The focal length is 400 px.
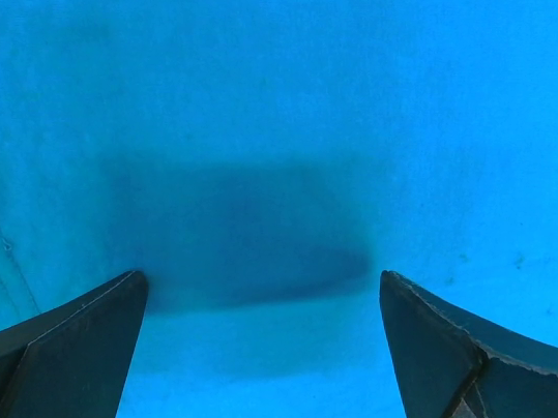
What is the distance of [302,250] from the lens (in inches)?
6.01

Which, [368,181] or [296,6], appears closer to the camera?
[296,6]

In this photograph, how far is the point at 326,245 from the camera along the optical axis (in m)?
0.153

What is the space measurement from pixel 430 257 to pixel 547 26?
8.9 centimetres

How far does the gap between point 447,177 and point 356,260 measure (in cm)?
4.6

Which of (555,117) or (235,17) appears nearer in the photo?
(235,17)

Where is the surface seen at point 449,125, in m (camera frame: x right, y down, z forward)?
(0.060, -0.029, 0.140)

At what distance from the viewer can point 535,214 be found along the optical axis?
0.159 metres

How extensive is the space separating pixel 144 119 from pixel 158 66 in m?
0.017

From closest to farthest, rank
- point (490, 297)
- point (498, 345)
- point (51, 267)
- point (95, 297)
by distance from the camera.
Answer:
point (498, 345)
point (95, 297)
point (51, 267)
point (490, 297)

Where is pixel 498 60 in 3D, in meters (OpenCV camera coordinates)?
(0.073, -0.050, 0.133)

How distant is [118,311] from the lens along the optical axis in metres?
0.122

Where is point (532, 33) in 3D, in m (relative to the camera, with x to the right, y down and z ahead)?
(0.083, -0.058, 0.131)

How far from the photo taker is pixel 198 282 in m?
0.153

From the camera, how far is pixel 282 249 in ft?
0.497

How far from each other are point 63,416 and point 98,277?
63mm

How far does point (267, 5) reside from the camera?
0.119m

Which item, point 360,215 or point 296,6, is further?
point 360,215

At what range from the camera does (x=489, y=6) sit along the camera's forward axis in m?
0.126

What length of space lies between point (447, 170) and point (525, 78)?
0.040 meters

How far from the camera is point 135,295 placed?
0.448 ft

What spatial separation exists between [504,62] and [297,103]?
0.233 ft

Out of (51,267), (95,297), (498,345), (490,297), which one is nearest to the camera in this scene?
(498,345)
